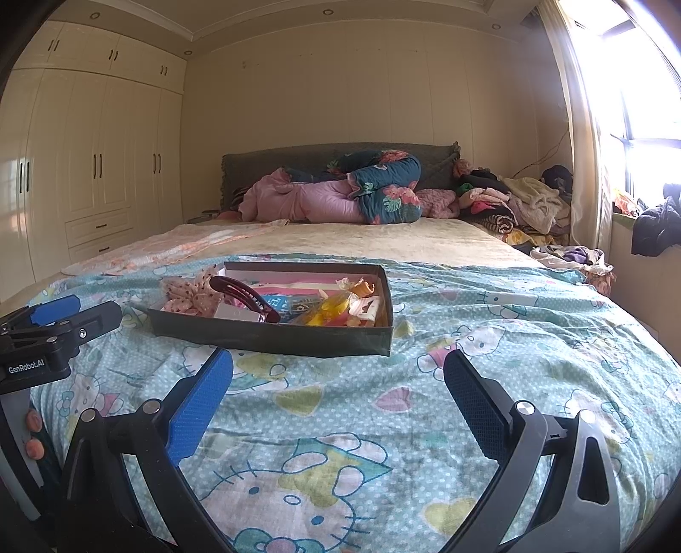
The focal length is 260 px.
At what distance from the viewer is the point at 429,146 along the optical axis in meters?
1.971

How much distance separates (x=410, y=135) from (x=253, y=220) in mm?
1574

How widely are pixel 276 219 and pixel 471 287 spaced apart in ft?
4.161

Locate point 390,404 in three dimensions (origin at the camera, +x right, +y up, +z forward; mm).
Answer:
(42, -102, 193)

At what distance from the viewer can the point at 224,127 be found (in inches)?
88.89

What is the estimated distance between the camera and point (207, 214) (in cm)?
249.6

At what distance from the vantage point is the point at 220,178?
7.984ft

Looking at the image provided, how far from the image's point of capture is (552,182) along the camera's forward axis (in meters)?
1.425

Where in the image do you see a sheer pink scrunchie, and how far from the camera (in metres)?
(192, 294), 0.319 metres

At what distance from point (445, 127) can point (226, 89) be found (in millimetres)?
2324

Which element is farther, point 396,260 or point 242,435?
point 396,260

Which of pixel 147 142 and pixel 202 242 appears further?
pixel 147 142

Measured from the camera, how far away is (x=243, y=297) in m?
0.320

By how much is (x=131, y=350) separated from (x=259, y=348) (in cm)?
17.4

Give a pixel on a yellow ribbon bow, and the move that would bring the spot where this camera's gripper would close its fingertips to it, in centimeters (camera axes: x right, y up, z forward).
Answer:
(336, 304), offset (-0.2, 0.7, 17.2)

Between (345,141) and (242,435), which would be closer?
(242,435)

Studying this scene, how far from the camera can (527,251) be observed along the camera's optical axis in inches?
52.16

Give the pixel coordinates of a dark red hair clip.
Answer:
(245, 296)

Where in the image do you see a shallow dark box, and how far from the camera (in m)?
(273, 336), 0.253 m

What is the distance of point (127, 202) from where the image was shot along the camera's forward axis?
181.5 centimetres

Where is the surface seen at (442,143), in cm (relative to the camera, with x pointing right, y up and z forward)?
(94.9, 123.6, 201.2)
